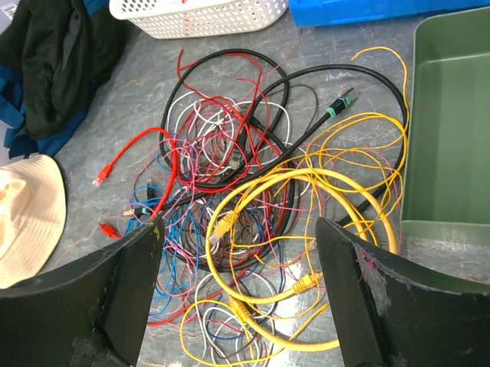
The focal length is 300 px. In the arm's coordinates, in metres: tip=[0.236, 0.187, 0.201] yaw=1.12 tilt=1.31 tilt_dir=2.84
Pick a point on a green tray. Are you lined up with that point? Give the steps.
Green tray: at (446, 199)
Going straight down, the gripper lands at: (329, 268)
Gap right in the picture: about 0.114 m
Gap up in the picture: about 0.053 m
Picture right, in the arm's axes = (cos(yaw), sin(yaw)) = (cos(1.12), sin(1.12)) = (0.436, 0.900)
Picture up, in the arm's axes = (-sin(yaw), cos(yaw)) = (-0.900, 0.436)
Move = gap right * picture right + gap up * picture up = 0.114 * (0.436, 0.900) + 0.053 * (-0.900, 0.436) = (0.002, 0.126) m
Goal = tip + move = (0.236, 0.187) + (0.002, 0.126) = (0.238, 0.313) m
Length of the move = sqrt(0.002^2 + 0.126^2) = 0.126 m
Lined up (within 0.02 m)? 0.126 >= 0.02, so no
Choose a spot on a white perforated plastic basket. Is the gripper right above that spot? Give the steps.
White perforated plastic basket: at (162, 18)
Going straight down, the gripper lands at: (329, 268)
Gap right in the picture: about -0.198 m
Gap up in the picture: about 0.389 m
Picture right, in the arm's axes = (cos(yaw), sin(yaw)) = (cos(1.12), sin(1.12)) = (0.436, 0.900)
Picture up, in the arm's axes = (-sin(yaw), cos(yaw)) = (-0.900, 0.436)
Move = gap right * picture right + gap up * picture up = -0.198 * (0.436, 0.900) + 0.389 * (-0.900, 0.436) = (-0.436, -0.009) m
Goal = tip + move = (0.236, 0.187) + (-0.436, -0.009) = (-0.200, 0.178) m
Length of the move = sqrt((-0.436)^2 + (-0.009)^2) = 0.436 m
Lined up (within 0.02 m)? 0.436 >= 0.02, so no
